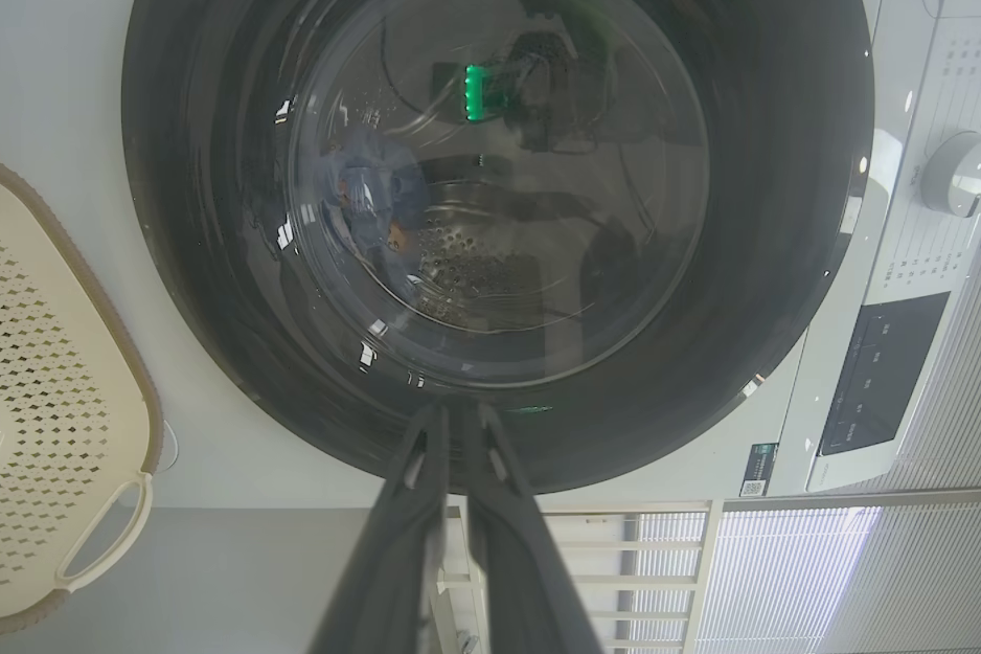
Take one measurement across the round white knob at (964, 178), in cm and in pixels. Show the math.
True size ≈ 5.8 cm
Opposite edges: (957, 216), (974, 132)
Size in pixels = √((974 − 957)² + (216 − 132)²) = 86 px
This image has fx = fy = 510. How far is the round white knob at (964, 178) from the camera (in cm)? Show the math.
Distance from the camera = focal length × true size / size in pixels = 510 × 5.8 / 86 = 34.4 cm
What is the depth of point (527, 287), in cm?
41.8
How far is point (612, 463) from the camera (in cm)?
41.9
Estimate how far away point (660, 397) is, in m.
0.398
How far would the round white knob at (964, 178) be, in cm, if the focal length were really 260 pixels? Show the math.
Distance from the camera = focal length × true size / size in pixels = 260 × 5.8 / 86 = 17.5 cm
